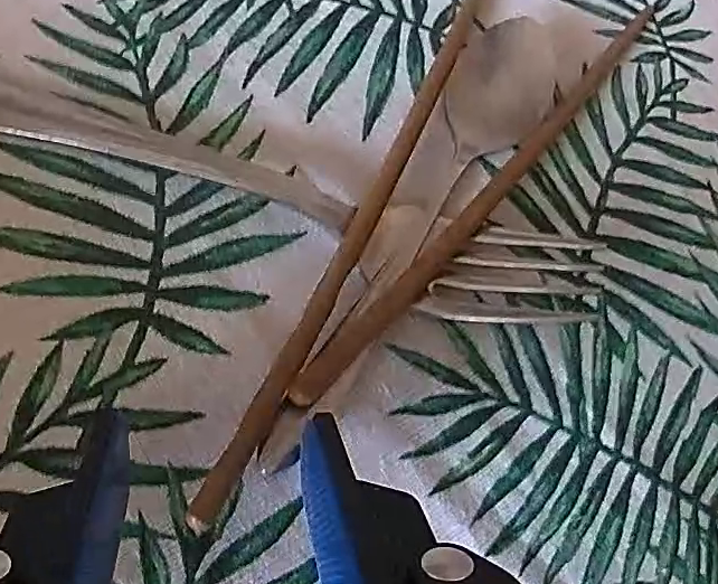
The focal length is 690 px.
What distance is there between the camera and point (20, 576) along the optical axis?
72 millimetres

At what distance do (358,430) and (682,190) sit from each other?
13.2 cm

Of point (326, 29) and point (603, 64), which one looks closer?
point (326, 29)

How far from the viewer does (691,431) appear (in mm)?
166

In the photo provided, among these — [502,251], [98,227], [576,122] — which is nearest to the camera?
[98,227]

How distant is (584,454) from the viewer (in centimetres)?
15.6

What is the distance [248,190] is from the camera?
0.16 m

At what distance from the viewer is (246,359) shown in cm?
14.4

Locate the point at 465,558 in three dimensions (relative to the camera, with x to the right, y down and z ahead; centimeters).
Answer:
(1.5, 3.4, 8.3)

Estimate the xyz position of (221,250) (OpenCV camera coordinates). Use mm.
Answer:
(-31, -9, 152)

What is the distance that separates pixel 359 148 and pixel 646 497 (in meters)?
0.11

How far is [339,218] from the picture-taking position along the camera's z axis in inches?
6.43

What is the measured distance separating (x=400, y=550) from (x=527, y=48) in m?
0.17

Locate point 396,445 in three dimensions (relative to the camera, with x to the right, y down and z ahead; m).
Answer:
(0.009, 0.033, 0.145)

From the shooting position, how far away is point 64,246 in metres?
0.14

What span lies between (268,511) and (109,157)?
0.09 m

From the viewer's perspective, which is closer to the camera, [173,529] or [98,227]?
[173,529]

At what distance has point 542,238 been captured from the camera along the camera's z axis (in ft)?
0.58

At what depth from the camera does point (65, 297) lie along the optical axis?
0.455ft

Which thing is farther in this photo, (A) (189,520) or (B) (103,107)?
(B) (103,107)

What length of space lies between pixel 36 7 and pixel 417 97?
11.2 cm

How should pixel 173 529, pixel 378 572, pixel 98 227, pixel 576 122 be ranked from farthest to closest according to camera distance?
pixel 576 122 → pixel 98 227 → pixel 173 529 → pixel 378 572

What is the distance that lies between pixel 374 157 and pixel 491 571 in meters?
0.12
